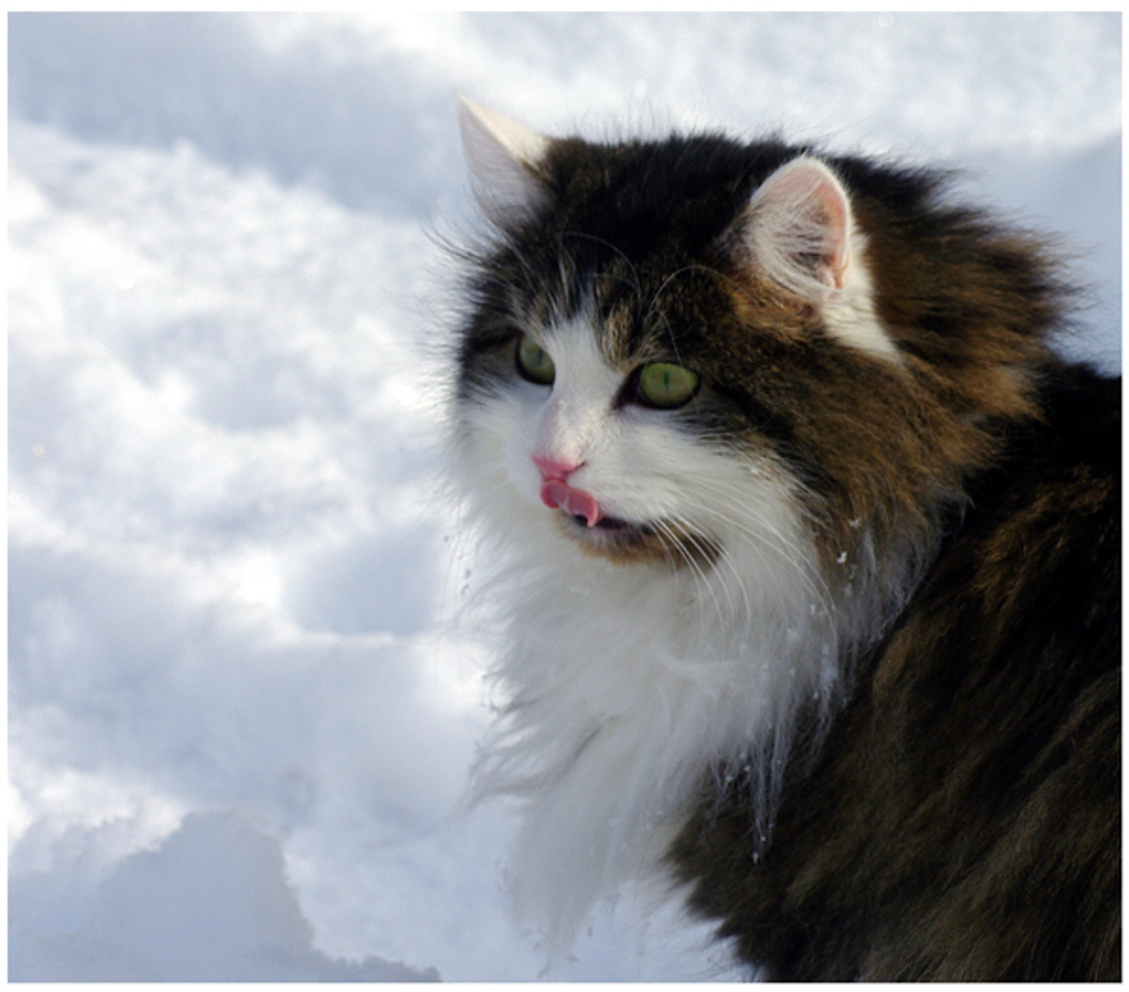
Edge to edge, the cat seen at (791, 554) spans 19.2 centimetres.
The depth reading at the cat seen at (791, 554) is 48.0 centimetres.
